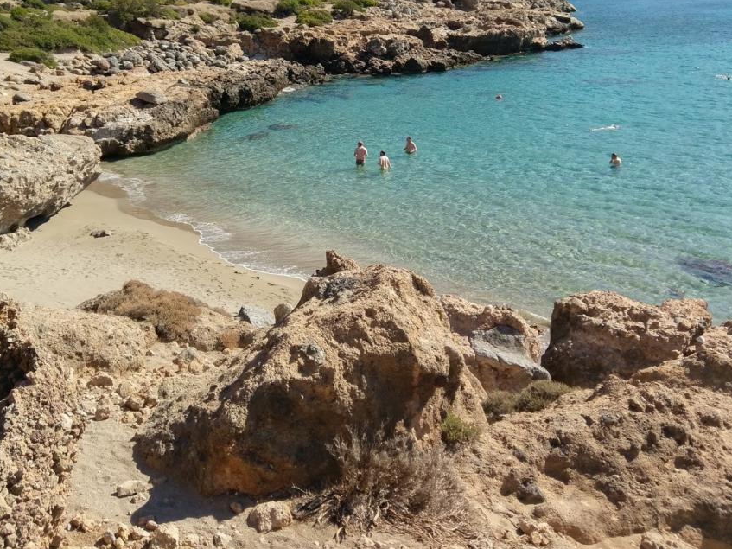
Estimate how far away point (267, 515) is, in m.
4.055
